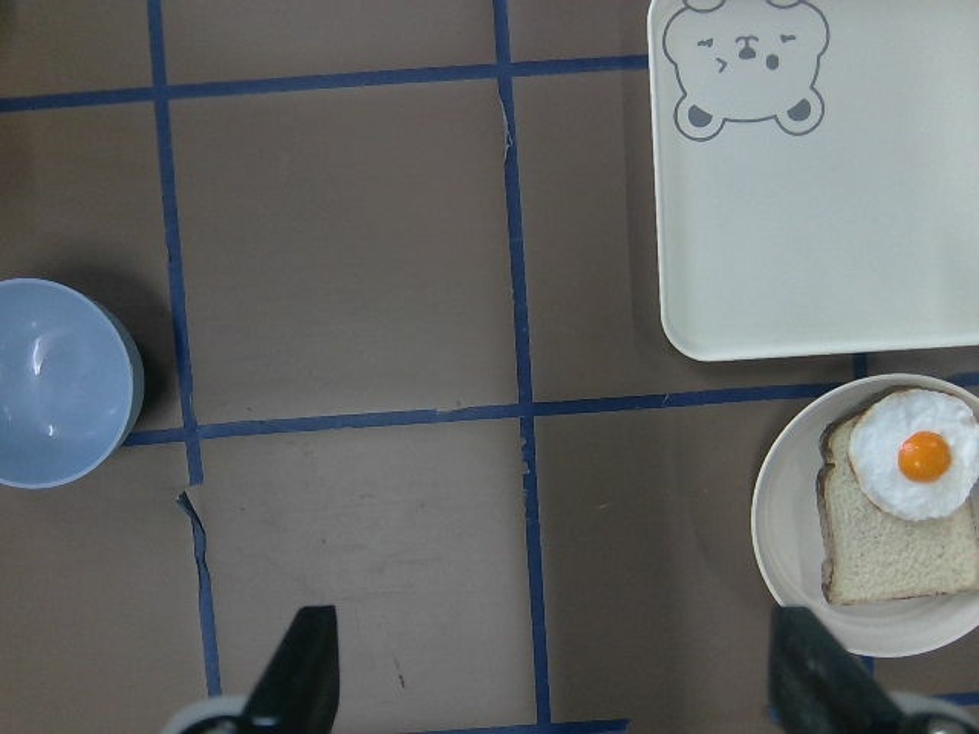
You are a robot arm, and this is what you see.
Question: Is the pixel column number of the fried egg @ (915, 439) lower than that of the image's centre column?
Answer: No

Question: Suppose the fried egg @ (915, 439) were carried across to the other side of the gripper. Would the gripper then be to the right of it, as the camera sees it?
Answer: Yes

